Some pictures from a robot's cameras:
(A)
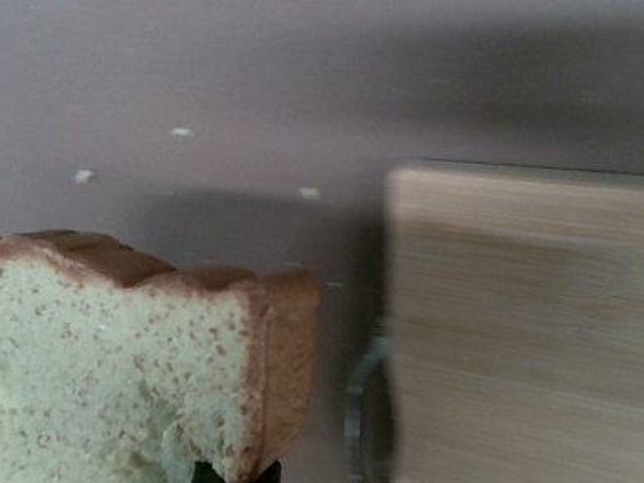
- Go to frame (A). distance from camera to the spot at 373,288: 261 millimeters.
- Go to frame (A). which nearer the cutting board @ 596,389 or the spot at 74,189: The cutting board @ 596,389.
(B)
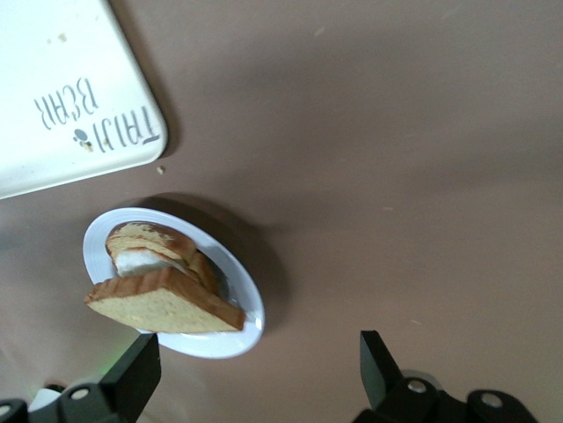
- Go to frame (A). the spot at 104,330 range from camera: 161 millimeters.
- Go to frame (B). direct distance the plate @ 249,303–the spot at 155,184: 154 millimeters.
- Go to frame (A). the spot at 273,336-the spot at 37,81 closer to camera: The spot at 273,336.
